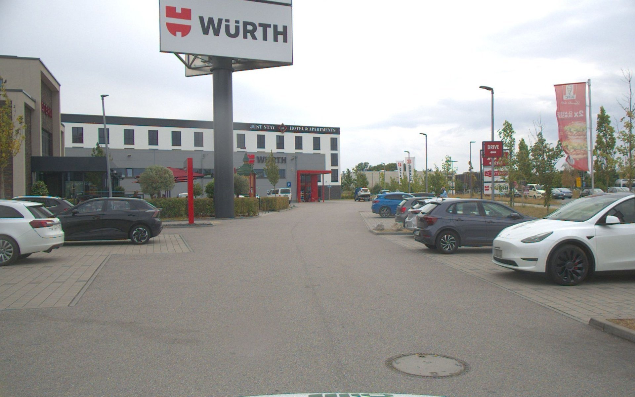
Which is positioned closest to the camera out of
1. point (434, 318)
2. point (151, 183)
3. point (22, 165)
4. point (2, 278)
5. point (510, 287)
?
point (434, 318)

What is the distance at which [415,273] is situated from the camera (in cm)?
1081

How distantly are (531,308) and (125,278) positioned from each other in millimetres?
7358

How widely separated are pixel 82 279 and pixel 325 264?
513cm

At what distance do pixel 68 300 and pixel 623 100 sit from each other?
2038 cm

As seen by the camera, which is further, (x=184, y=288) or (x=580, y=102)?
(x=580, y=102)

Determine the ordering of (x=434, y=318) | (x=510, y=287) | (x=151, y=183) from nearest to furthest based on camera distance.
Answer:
(x=434, y=318)
(x=510, y=287)
(x=151, y=183)

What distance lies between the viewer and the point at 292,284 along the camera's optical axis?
9548 millimetres

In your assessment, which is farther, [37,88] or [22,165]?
[37,88]

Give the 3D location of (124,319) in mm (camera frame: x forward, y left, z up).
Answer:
(6732, 2494, -1492)

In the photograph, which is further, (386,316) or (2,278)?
(2,278)

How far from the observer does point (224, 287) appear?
363 inches

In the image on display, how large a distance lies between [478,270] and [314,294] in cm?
432

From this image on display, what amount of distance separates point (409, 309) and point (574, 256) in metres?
3.89

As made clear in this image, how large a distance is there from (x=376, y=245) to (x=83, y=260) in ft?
27.8

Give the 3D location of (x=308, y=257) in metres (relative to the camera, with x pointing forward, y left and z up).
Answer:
(13.96, 0.38, -1.54)

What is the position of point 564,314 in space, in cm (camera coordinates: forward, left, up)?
(706, -320, -150)

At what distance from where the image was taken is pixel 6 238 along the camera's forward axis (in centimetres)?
1223

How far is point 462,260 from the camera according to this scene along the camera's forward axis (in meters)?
12.9

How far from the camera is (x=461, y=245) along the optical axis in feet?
48.1

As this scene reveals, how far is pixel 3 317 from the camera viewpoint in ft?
22.4

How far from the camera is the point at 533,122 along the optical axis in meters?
28.0

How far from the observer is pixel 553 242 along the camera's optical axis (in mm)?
9338
